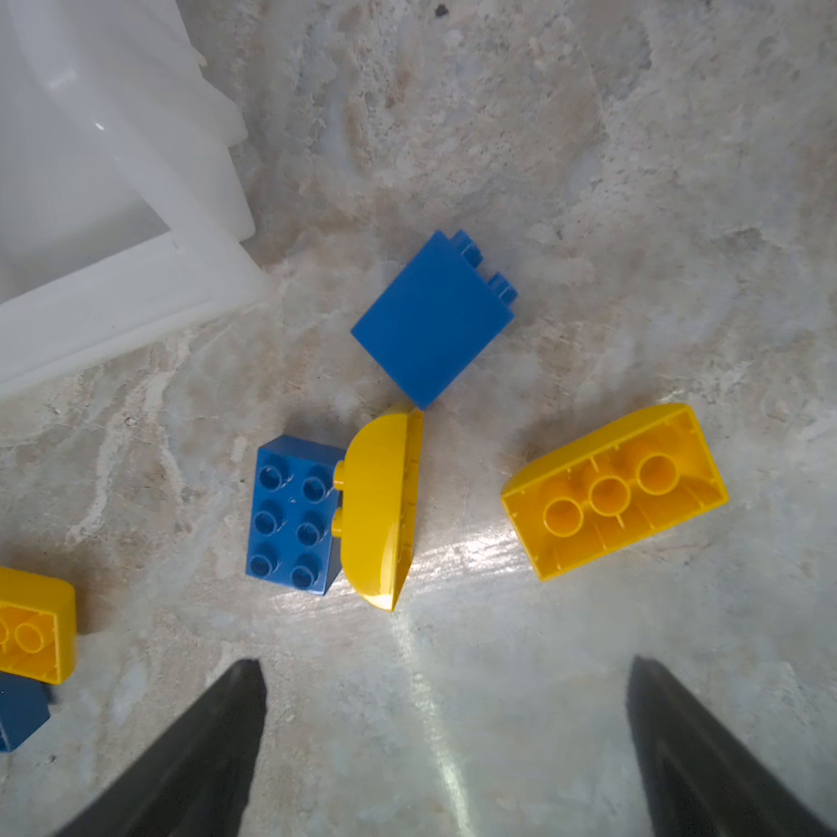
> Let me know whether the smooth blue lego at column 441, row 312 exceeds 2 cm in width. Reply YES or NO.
YES
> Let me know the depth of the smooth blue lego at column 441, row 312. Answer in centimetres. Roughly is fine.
14 cm
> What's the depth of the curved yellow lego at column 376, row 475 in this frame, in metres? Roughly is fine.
0.15 m
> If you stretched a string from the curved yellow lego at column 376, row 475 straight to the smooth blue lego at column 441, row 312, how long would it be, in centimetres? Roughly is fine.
5 cm
